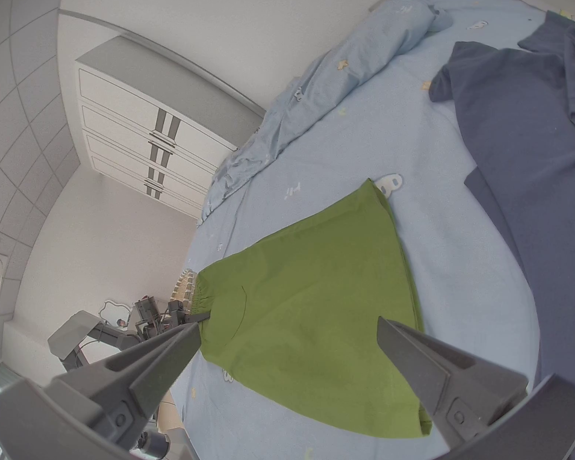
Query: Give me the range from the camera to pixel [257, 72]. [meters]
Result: 1.224 meters
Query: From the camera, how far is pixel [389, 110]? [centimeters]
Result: 27.7 centimeters
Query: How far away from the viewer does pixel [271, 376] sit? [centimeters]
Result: 20.5 centimeters
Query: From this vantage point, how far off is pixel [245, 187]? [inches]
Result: 30.2 inches
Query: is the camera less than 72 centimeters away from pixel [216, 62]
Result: no
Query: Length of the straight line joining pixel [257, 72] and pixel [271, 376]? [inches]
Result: 69.3 inches
